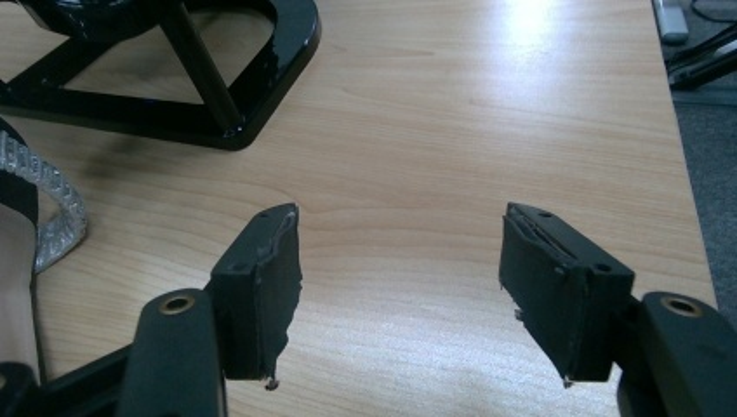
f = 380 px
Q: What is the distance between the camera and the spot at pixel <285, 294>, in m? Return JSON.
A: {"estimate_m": 0.086}
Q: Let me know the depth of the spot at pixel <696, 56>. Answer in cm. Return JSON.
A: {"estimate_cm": 108.8}
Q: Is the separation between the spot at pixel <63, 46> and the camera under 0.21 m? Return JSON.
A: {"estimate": false}
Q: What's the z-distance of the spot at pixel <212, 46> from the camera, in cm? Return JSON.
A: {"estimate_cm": 34.7}
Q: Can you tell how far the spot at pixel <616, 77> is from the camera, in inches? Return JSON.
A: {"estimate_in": 9.6}
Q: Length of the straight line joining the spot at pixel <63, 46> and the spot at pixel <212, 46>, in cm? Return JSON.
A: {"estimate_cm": 16.1}
